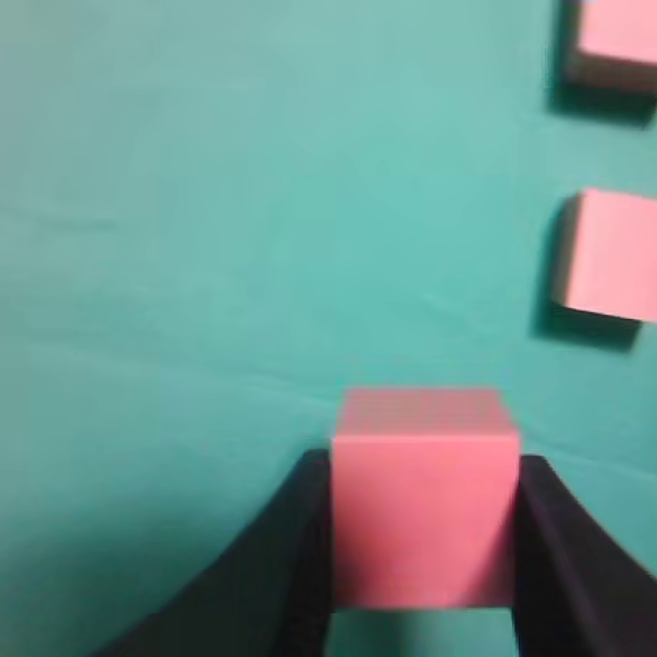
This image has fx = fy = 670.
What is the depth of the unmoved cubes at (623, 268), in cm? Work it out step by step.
True size: about 3.1 cm
Opposite edges: (615, 317), (636, 197)
Size in pixels = sqrt((636 - 615)^2 + (317 - 197)^2) = 122 px
Depth = focal length * true size / size in pixels = 670 * 3.1 / 122 = 17.0 cm
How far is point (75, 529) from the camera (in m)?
0.22
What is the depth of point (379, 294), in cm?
20.6
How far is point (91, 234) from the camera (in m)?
0.21
